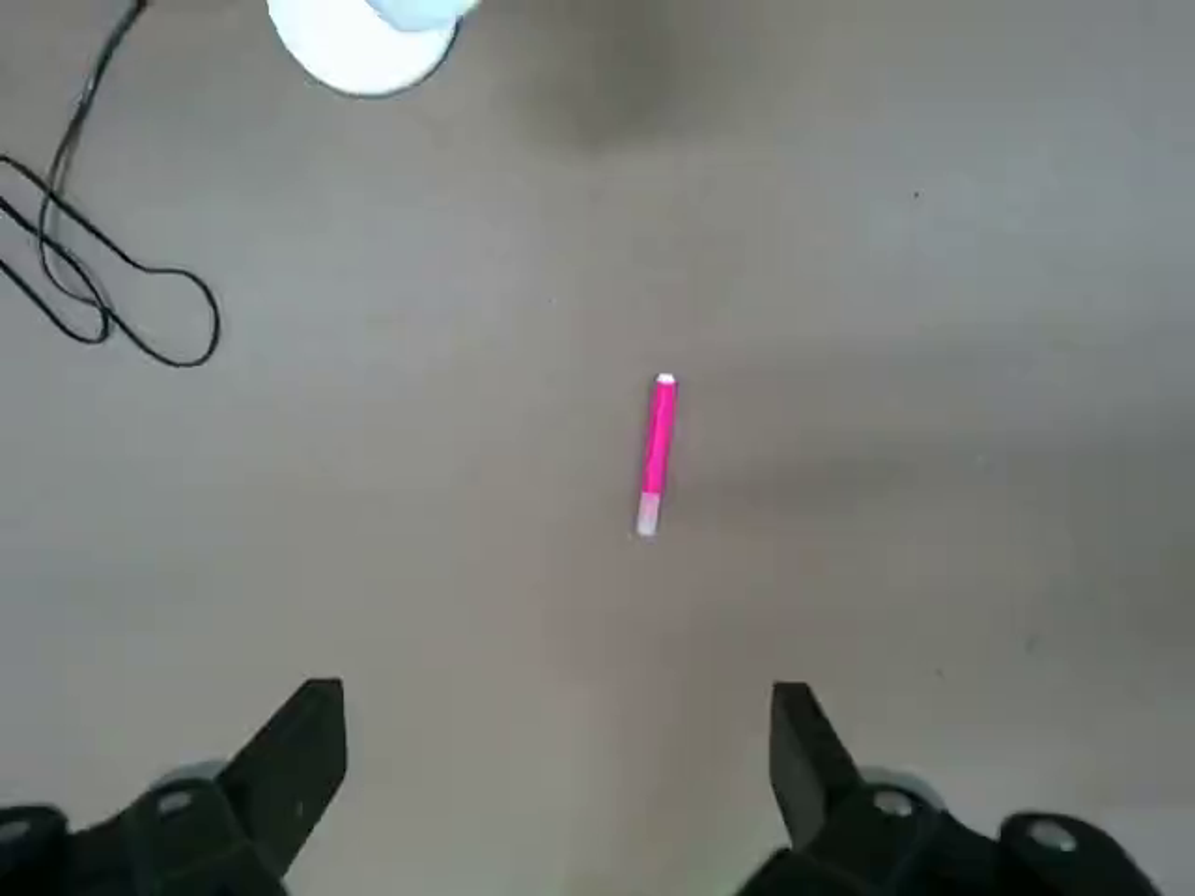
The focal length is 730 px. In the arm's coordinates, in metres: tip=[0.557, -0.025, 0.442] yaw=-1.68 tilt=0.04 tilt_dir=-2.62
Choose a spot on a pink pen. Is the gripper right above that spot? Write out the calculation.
Pink pen: at (654, 454)
Spot straight below the gripper: (586, 434)
Gap right in the picture ≈ 0.054 m
Gap up in the picture ≈ -0.015 m
Picture right, in the arm's axes = (cos(yaw), sin(yaw)) = (cos(-1.68), sin(-1.68)) = (-0.109, -0.994)
Picture up, in the arm's axes = (-sin(yaw), cos(yaw)) = (0.994, -0.109)
Move = gap right * picture right + gap up * picture up = 0.054 * (-0.109, -0.994) + (-0.015) * (0.994, -0.109) = (-0.021, -0.052) m
Goal = tip + move = (0.557, -0.025) + (-0.021, -0.052) = (0.536, -0.077) m
Length of the move = sqrt((-0.021)^2 + (-0.052)^2) = 0.056 m
Lined up (within 0.02 m)? 0.056 >= 0.02, so no
